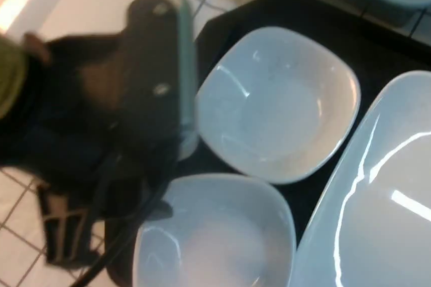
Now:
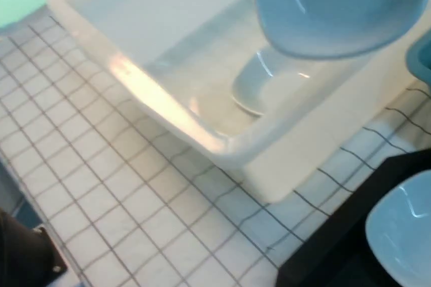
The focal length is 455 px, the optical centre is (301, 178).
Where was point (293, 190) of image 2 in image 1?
hidden
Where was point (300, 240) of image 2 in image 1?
hidden
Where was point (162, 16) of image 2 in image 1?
out of view
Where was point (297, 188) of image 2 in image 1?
hidden
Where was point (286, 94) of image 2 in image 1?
out of view
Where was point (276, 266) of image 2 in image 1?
hidden
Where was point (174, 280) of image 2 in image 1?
out of view
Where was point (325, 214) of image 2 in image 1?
hidden
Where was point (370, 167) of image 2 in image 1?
[190, 41]
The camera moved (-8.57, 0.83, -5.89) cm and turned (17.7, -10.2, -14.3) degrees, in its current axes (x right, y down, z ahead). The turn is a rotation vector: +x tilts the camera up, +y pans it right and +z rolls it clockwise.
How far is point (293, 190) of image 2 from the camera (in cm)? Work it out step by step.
Match in image 1: hidden, so can't triangulate
Depth by eye ≈ 52.2 cm
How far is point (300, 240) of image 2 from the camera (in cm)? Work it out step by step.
Match in image 1: hidden, so can't triangulate
Depth by eye ≈ 48.2 cm
